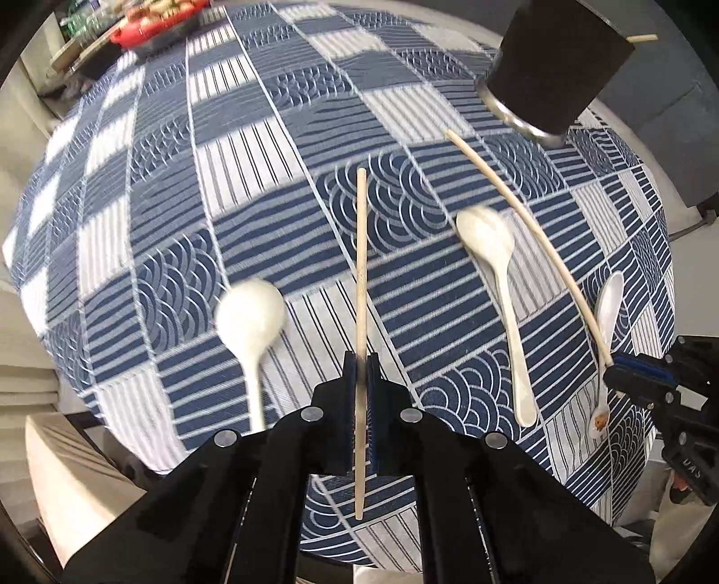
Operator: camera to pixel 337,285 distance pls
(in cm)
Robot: 17.5 cm.
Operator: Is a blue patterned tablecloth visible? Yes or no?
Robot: Yes.
